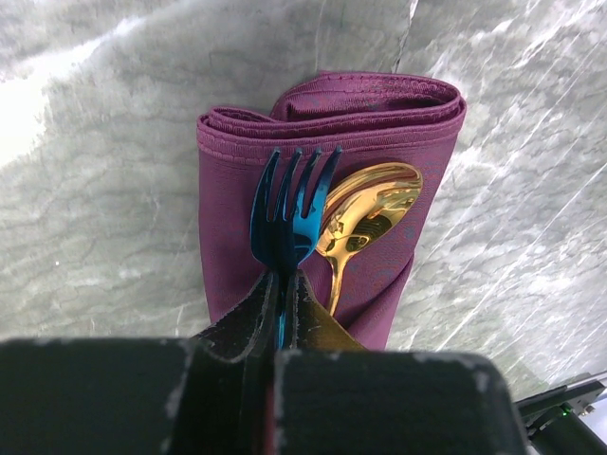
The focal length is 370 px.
### Is it more than 160mm from the camera to point (75, 256)? Write 1 for yes and 0 for no.
0

### Out of point (532, 172) and point (248, 72), which one is the farther away?
point (532, 172)

### I'm wondering how far point (403, 345) is from point (479, 115). Answer in mm. Leave out the unit.
146

### What's the distance between point (248, 72) and point (75, 256), in mm? Leave out the unit.
82

